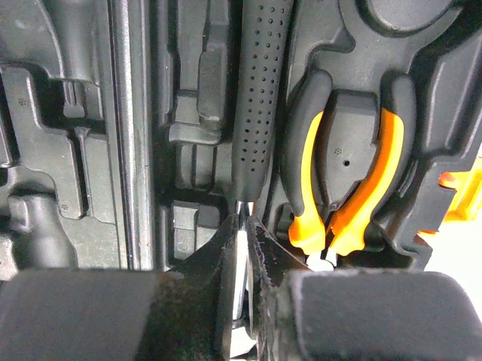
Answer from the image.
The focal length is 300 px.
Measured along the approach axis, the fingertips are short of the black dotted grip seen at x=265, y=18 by 0.039 metres.
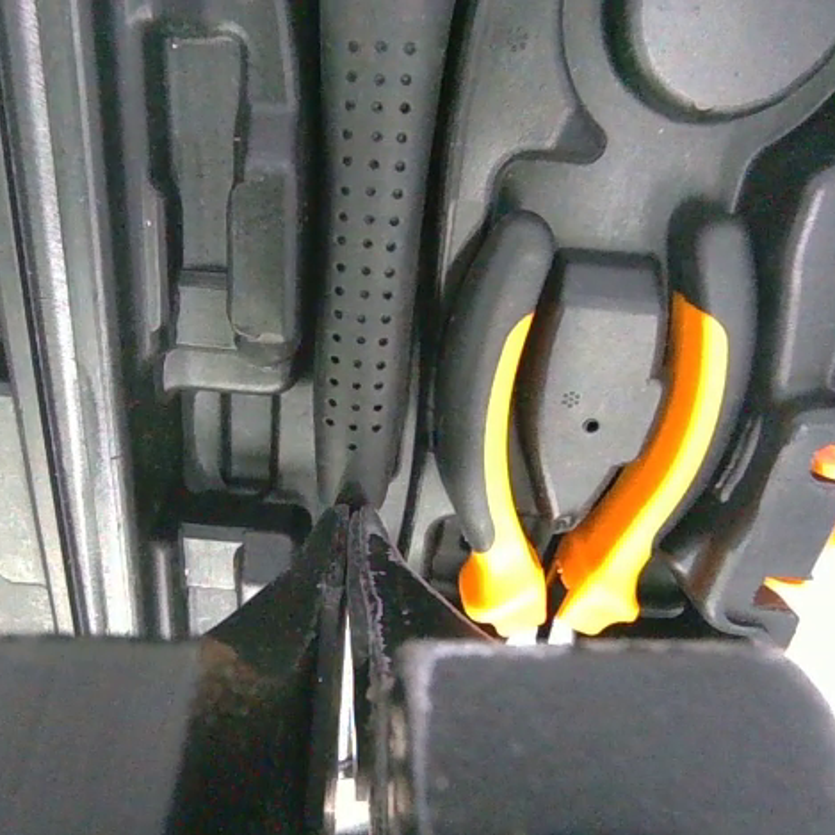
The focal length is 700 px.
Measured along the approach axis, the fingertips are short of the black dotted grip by 0.032 metres.
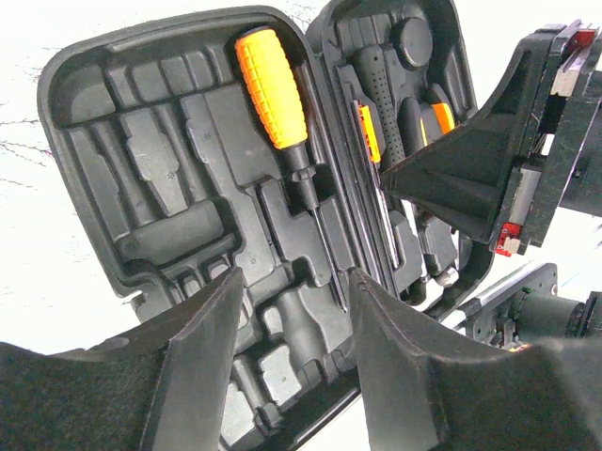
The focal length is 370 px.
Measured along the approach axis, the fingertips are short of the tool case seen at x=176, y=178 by 0.054 metres.
